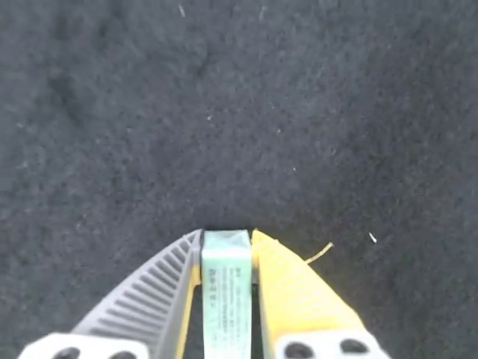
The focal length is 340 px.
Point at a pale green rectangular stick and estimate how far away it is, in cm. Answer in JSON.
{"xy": [225, 299], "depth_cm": 12.5}
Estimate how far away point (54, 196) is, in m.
0.138
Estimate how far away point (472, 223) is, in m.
0.168
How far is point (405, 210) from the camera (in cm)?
16.1
